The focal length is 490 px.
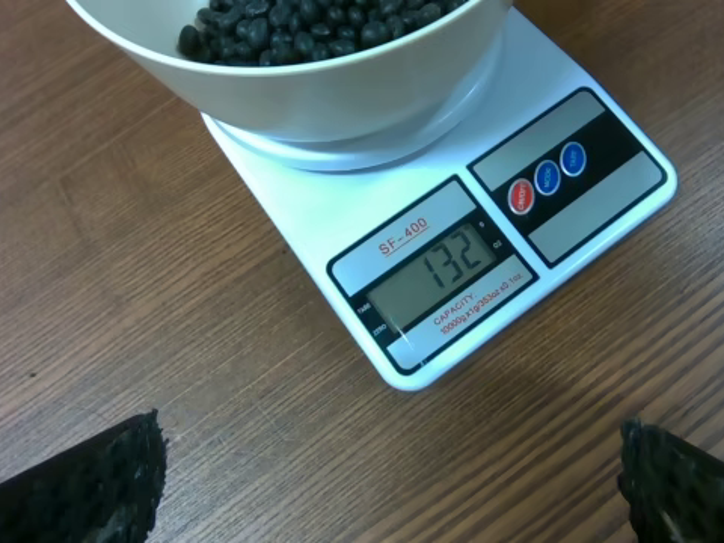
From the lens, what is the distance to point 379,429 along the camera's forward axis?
198 millimetres

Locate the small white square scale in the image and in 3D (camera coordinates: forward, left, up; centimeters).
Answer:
(584, 198), at (19.6, -9.3, 3.1)

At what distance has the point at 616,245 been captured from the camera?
0.207 meters

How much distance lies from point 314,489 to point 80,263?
154 millimetres

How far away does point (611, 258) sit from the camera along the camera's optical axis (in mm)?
205

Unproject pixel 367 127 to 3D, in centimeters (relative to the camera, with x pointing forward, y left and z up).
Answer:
(17.1, -0.2, 5.0)

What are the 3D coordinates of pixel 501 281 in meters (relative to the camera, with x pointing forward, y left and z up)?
(0.192, -0.056, -0.004)

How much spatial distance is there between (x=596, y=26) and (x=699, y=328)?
0.162 meters

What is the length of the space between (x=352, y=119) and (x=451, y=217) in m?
0.061

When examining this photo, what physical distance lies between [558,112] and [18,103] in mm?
283

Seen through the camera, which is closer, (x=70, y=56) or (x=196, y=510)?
(x=196, y=510)

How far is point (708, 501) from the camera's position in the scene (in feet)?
0.225

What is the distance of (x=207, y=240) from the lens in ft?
0.780

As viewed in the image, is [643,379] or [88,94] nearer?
[643,379]

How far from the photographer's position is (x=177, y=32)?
21.1cm

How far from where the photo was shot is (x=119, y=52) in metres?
0.284

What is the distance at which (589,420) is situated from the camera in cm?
18.7
